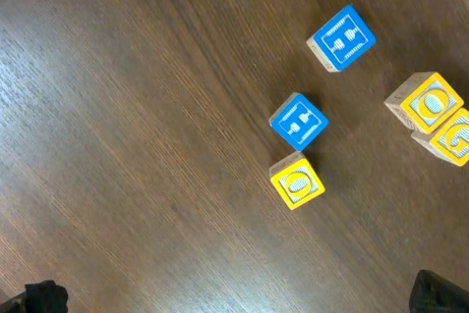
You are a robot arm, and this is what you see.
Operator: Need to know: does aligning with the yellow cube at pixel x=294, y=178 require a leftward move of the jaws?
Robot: nope
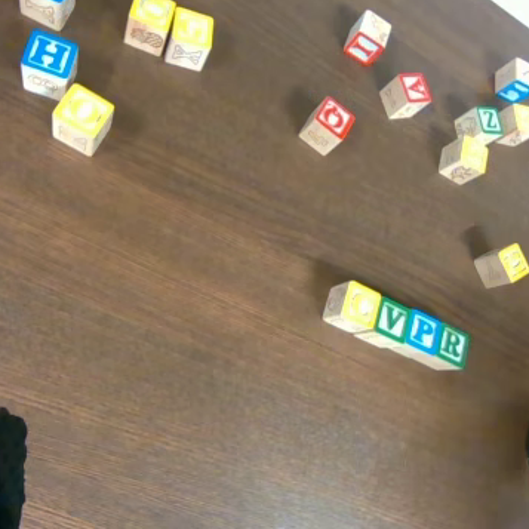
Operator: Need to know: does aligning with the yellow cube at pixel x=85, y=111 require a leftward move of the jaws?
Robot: yep
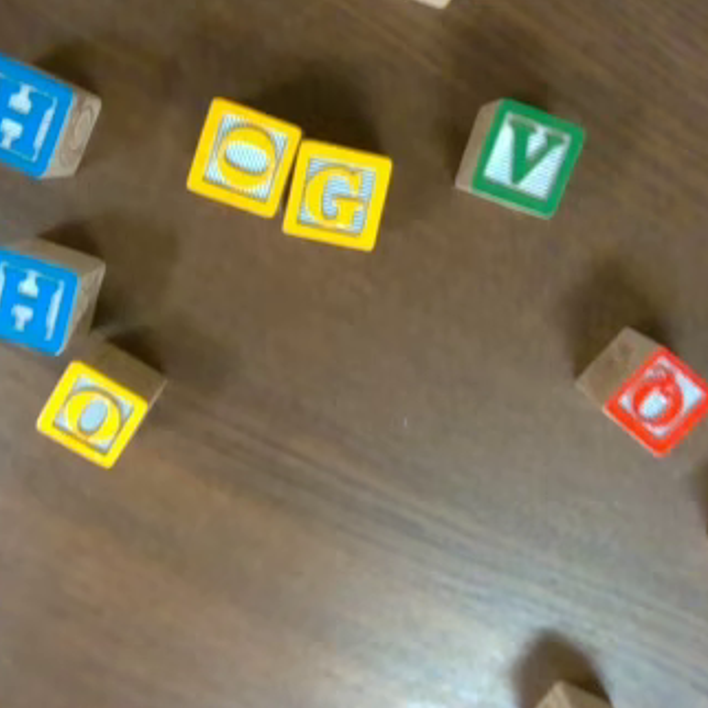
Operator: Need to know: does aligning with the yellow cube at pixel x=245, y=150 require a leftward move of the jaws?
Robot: yep
